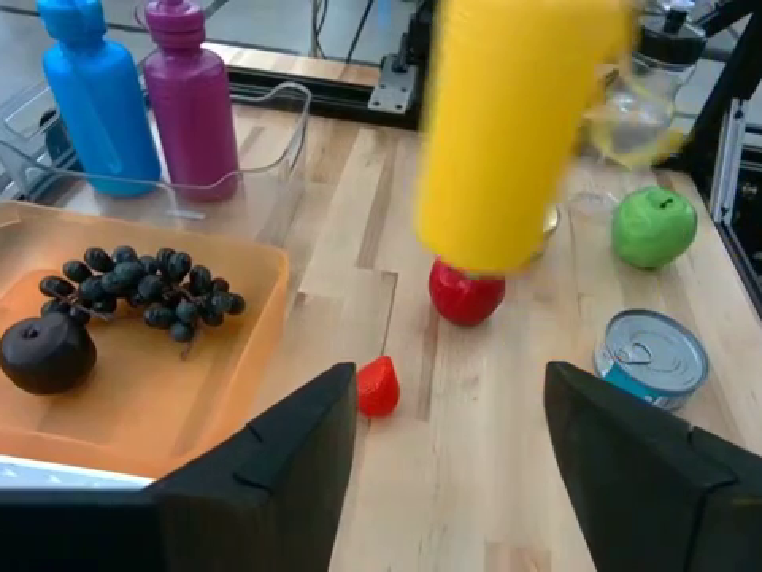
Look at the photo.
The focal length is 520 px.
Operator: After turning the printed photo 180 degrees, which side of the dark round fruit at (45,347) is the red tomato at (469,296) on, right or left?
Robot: Left.
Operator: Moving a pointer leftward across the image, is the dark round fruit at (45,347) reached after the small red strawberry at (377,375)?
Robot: Yes.
